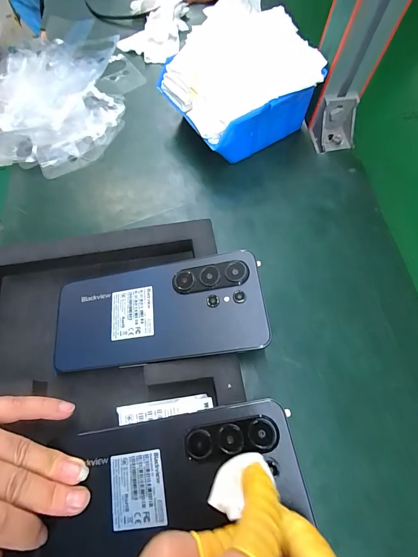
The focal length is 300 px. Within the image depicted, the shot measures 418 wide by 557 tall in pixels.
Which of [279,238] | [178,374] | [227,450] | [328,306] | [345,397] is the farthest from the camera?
[279,238]

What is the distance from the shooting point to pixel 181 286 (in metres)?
0.236

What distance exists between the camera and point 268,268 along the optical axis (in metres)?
0.287

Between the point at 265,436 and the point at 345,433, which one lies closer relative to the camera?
the point at 265,436

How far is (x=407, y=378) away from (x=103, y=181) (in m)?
0.336

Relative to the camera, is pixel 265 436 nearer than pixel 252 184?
Yes

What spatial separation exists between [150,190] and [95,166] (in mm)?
76

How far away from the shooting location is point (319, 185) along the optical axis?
32.4cm

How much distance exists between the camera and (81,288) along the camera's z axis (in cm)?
25.1

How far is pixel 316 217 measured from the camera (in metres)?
0.309

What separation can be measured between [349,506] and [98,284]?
0.797 ft

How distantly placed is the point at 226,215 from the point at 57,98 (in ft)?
0.851

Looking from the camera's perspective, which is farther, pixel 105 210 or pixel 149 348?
pixel 105 210

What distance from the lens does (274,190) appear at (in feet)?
1.057

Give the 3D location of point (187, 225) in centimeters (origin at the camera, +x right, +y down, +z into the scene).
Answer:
(-2.1, -4.8, 26.9)

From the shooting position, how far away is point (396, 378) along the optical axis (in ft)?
0.807

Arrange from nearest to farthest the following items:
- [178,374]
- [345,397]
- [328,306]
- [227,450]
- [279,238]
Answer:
1. [227,450]
2. [178,374]
3. [345,397]
4. [328,306]
5. [279,238]

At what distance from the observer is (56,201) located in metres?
0.314

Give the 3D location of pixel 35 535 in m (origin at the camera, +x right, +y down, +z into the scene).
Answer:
(-0.104, 0.153, 0.174)

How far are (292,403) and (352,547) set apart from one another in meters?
0.090

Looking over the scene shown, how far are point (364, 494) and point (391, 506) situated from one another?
0.056ft

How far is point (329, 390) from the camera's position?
9.59 inches

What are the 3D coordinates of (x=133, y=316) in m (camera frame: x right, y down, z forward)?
(-0.061, 0.030, 0.235)
